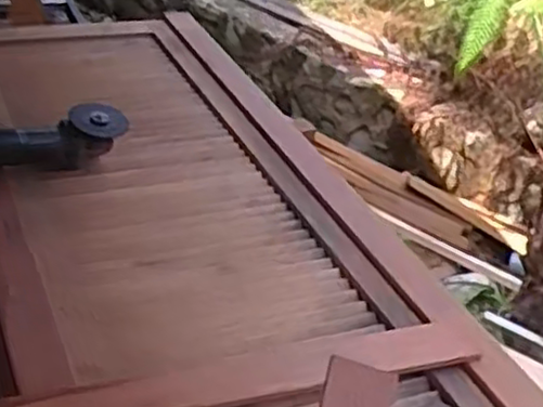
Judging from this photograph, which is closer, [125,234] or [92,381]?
[92,381]

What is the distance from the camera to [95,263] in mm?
1099

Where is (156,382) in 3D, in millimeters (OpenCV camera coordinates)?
(-130, 203, 886)

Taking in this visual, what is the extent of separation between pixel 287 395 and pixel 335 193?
0.472 meters

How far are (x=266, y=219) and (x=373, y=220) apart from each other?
173 millimetres

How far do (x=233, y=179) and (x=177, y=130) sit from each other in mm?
174

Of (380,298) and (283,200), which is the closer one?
(380,298)

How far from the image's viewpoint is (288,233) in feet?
4.026

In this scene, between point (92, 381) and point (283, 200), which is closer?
point (92, 381)

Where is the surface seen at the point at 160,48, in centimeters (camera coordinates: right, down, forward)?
(-24.5, -34.4, 176.4)

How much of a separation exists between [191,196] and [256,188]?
0.369ft

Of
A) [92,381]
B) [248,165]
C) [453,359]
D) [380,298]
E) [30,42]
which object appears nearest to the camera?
[92,381]

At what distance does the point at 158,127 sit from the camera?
1.457 meters

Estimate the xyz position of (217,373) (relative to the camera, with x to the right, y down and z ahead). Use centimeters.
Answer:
(-6.4, 20.0, 92.2)

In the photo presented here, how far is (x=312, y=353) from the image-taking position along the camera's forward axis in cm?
99.8

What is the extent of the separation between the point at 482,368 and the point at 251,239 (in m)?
0.396

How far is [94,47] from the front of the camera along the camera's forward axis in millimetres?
1726

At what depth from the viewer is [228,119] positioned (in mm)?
1520

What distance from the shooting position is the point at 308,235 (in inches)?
48.11

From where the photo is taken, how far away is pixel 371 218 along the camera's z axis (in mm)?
1287

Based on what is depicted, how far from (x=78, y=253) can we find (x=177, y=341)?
22.3 centimetres

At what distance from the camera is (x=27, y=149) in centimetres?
124.5

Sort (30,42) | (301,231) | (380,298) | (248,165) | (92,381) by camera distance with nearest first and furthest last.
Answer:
(92,381) < (380,298) < (301,231) < (248,165) < (30,42)
